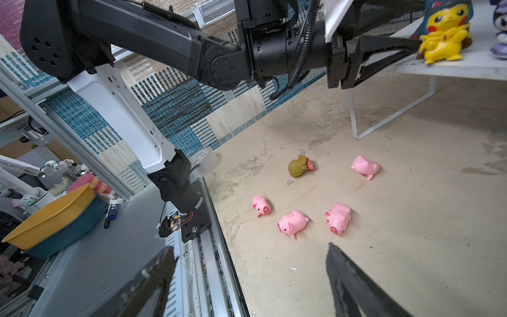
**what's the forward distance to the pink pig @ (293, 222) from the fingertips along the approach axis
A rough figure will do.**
15 cm

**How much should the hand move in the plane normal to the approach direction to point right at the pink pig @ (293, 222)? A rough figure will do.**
7 cm right, then 14 cm down

